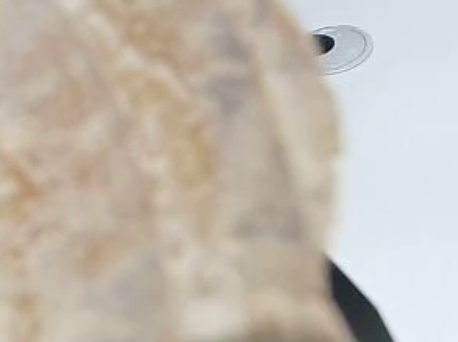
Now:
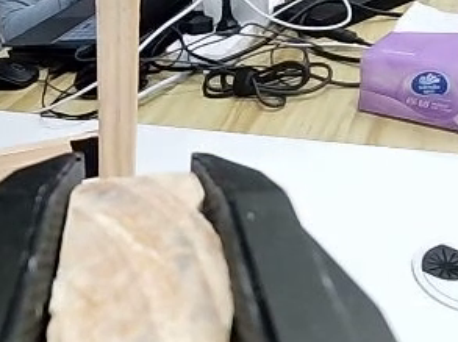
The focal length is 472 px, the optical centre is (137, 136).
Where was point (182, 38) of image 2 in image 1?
out of view
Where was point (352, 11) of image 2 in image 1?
out of view
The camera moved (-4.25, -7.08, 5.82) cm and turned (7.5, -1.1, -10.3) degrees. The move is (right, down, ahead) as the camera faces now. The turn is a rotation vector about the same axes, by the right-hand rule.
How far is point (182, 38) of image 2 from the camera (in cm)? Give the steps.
In image 1: out of view, so can't triangulate
Depth by eye ≈ 63.1 cm
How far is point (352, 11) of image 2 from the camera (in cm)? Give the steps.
In image 1: out of view, so can't triangulate
Depth by eye ≈ 58.1 cm
